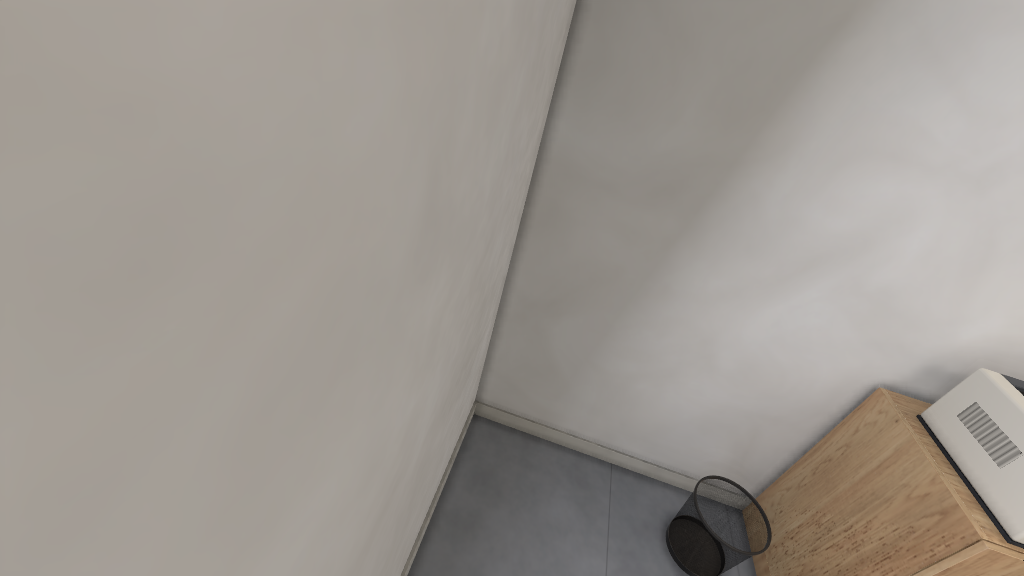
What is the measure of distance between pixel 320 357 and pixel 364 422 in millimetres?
176

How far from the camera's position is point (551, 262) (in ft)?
4.403

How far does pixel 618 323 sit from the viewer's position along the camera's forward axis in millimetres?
1404

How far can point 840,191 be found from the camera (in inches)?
40.65

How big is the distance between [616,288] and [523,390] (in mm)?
625

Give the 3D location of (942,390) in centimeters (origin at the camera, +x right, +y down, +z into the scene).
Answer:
(130.8, 31.1, 124.6)

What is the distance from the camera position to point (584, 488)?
1660 mm

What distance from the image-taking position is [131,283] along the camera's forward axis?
0.492 feet

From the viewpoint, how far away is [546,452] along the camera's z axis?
5.756 feet

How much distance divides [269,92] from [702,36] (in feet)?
3.441

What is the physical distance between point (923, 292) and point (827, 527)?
77.5 centimetres

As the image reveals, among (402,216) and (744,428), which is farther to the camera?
(744,428)

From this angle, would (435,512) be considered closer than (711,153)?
No

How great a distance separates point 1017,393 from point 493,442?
1.558 m

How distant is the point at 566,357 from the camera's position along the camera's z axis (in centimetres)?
154.1

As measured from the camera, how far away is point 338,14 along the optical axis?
0.687 feet

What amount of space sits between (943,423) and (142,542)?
64.97 inches

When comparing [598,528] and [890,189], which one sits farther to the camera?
[598,528]

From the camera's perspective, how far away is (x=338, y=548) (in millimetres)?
512

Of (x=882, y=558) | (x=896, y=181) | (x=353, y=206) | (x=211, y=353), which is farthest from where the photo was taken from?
(x=882, y=558)

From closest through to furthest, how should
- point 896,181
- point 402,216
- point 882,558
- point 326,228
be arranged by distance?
point 326,228
point 402,216
point 896,181
point 882,558

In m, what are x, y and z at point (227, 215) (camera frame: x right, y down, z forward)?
(-0.126, -0.032, 0.182)

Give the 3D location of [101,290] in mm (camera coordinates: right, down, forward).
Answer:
(-141, 1, 141)
